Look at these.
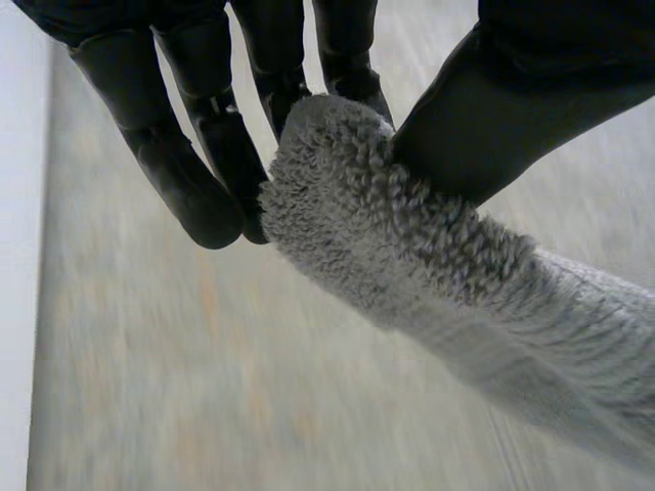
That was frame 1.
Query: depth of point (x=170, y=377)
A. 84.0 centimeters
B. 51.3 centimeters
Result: B
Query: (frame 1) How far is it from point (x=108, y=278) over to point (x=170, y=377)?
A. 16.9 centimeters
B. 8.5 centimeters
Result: A
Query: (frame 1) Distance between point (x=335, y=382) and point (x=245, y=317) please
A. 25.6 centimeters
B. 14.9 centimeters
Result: B
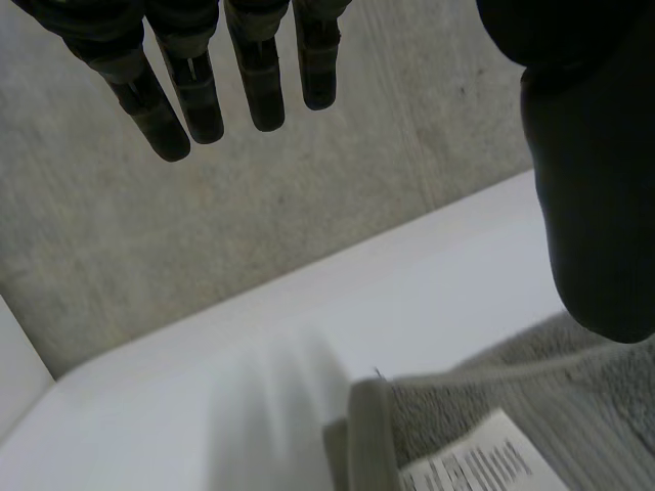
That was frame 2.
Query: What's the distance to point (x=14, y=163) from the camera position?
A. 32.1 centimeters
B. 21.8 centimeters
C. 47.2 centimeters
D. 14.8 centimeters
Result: C
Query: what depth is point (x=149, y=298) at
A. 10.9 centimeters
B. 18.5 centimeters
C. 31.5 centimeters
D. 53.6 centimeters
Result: D
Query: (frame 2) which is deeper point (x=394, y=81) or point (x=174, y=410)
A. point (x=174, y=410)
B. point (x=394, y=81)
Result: B
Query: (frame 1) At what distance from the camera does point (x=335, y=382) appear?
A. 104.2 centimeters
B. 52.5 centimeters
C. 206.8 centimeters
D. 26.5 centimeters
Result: B
